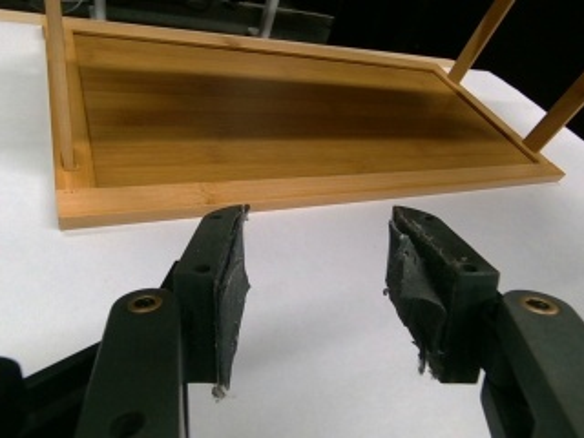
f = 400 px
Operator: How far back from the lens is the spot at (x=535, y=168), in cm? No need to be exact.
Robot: Around 40cm.
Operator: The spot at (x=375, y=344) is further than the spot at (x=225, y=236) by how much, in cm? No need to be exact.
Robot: Close to 12cm.
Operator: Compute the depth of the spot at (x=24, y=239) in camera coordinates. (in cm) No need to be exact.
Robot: Depth: 19cm.
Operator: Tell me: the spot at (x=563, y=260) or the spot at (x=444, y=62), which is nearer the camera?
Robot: The spot at (x=563, y=260) is closer.
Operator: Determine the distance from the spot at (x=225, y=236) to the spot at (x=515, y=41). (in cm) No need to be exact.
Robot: They're about 149cm apart.
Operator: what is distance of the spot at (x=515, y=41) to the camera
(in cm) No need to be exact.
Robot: That's 126cm.
